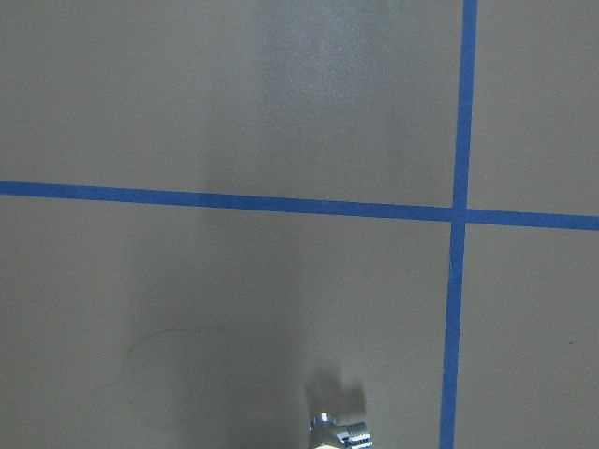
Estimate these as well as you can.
Along the viewing direction, how far away is the spot at <527, 201>? Reply in plain English.
Looks like 0.305 metres.
At what distance from the camera does the spot at <371, 21> appear? Reply in plain English.
That's 0.310 metres.
Give the depth of the spot at <179, 279> relative to the camera. Reply in plain English.
It's 0.307 metres away.
Given 0.4 metres, is the spot at <287, 185> nearer the camera than that? True or false?
True
How far does the camera sit from the spot at <218, 59>? Reply in plain English.
Close to 0.312 metres.
What's the camera's distance to the spot at <485, 21>? Reply in plain English.
About 0.309 metres from the camera.
